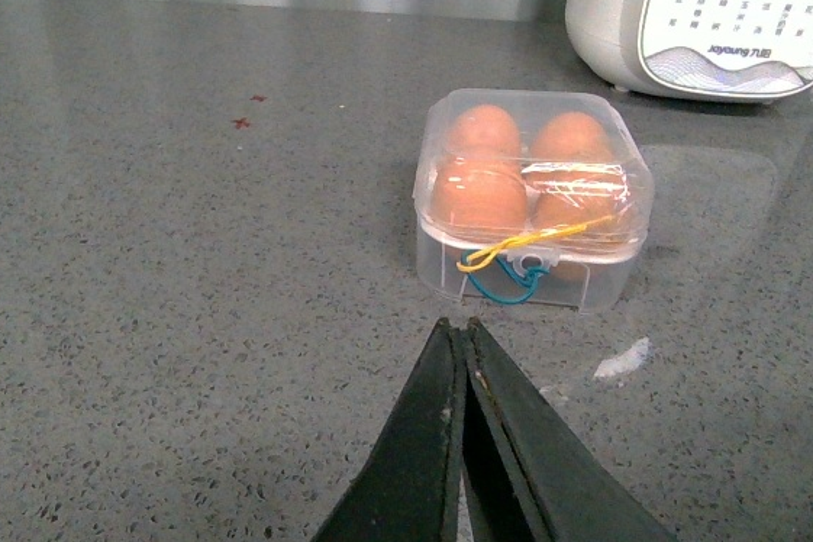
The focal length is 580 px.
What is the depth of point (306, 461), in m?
0.190
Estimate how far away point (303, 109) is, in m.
0.437
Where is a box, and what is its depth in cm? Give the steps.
Pixel: (535, 180)
Edges: (415, 186), (649, 208)
Size in the image = √((649 − 415)² + (208 − 186)²) = 235 px
Real size ≈ 9.9 cm
Distance from the camera = focal length × real size / size in the image = 580 × 9.9 / 235 = 24.4 cm
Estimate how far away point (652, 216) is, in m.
0.332
